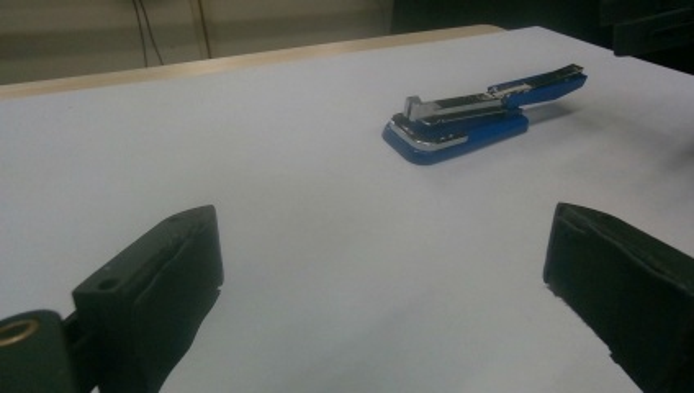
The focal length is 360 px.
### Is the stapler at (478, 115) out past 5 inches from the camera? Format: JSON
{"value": true}

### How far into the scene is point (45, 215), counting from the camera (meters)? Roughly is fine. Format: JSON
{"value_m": 0.21}

